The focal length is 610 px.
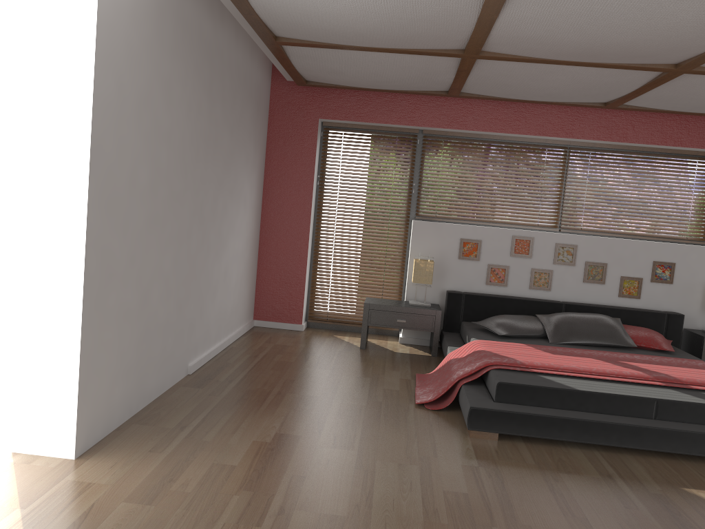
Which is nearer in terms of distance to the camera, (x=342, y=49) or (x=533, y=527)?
(x=533, y=527)

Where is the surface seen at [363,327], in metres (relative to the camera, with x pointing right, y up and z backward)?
(0.10, -0.57, -5.53)

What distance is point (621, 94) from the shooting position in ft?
16.2

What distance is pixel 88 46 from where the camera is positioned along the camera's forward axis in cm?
263

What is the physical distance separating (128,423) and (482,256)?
12.0 ft

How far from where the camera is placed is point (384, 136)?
6.10 m

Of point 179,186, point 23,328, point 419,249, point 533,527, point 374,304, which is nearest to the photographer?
point 533,527

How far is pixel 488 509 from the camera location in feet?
8.73

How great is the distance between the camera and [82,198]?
2685 millimetres

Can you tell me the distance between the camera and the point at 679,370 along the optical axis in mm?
4144

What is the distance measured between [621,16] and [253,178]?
3433 mm

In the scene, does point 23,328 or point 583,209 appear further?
point 583,209

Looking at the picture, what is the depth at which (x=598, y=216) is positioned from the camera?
19.6ft

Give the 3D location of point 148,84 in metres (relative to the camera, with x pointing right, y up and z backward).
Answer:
(-1.07, 0.94, -3.19)

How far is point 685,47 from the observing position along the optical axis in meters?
3.55

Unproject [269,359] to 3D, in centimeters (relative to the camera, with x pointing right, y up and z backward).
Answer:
(-67, -76, -490)

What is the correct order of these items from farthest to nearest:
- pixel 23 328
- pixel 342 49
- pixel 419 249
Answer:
pixel 419 249 > pixel 342 49 > pixel 23 328

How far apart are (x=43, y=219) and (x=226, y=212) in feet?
7.14

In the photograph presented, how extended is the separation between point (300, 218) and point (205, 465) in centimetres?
348

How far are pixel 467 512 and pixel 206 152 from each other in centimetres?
286

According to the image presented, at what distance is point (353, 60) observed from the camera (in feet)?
14.8

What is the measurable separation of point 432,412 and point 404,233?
2.58m

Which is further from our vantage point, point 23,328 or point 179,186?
point 179,186
